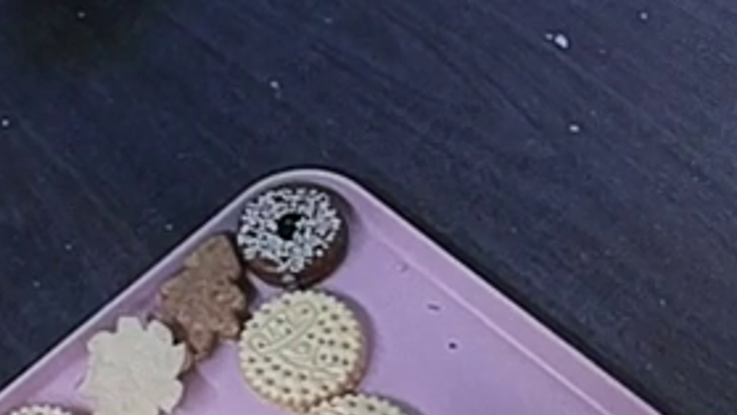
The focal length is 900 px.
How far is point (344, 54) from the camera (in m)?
0.439
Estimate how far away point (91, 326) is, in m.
0.351
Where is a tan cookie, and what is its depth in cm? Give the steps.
Location: (299, 347)
Edge pixels: (247, 377), (358, 321)
Apparent size = sqrt((358 - 247)**2 + (377 - 321)**2) = 124 px
Real size ~ 4.7 cm
Depth = focal length * real size / apparent size = 900 * 4.7 / 124 = 34.1 cm
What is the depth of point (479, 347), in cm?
32.8
